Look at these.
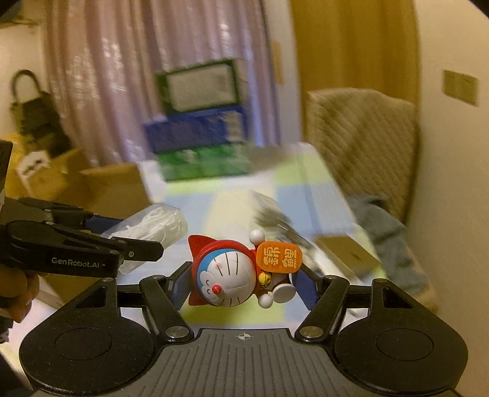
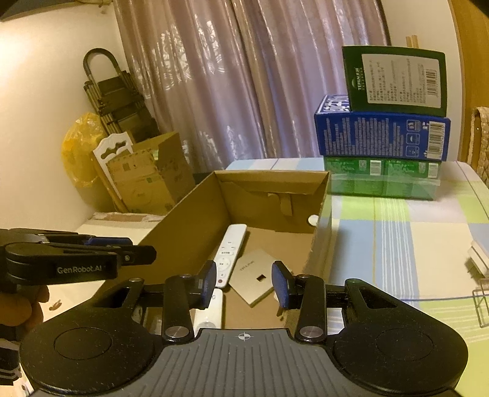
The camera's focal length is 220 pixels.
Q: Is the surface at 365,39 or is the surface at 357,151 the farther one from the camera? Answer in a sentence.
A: Checking the surface at 365,39 against the surface at 357,151, the farther from the camera turns out to be the surface at 365,39.
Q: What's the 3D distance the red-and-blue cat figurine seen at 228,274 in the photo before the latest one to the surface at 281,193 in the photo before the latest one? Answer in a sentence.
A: The Euclidean distance from the red-and-blue cat figurine seen at 228,274 in the photo before the latest one to the surface at 281,193 in the photo before the latest one measures 43.2 centimeters.
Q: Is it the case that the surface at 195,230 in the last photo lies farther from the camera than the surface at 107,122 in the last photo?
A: no
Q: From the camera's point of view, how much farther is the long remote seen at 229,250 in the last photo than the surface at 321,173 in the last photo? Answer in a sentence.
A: Measured from the camera, the long remote seen at 229,250 in the last photo sits behind the surface at 321,173 in the last photo by 7.3 centimeters.
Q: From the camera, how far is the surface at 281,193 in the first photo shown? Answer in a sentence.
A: The surface at 281,193 in the first photo shown is at a depth of 52.9 centimeters.
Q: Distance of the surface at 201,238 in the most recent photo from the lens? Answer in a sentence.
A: The distance between the camera and the surface at 201,238 in the most recent photo comes out to 40.2 centimeters.
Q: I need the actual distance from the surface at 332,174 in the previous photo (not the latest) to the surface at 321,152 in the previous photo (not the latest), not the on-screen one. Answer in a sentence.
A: The 3D distance between the surface at 332,174 in the previous photo (not the latest) and the surface at 321,152 in the previous photo (not the latest) comes to 8.6 centimeters.
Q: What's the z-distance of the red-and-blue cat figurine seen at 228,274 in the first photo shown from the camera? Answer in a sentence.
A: The red-and-blue cat figurine seen at 228,274 in the first photo shown sits 11.6 centimeters from the camera.
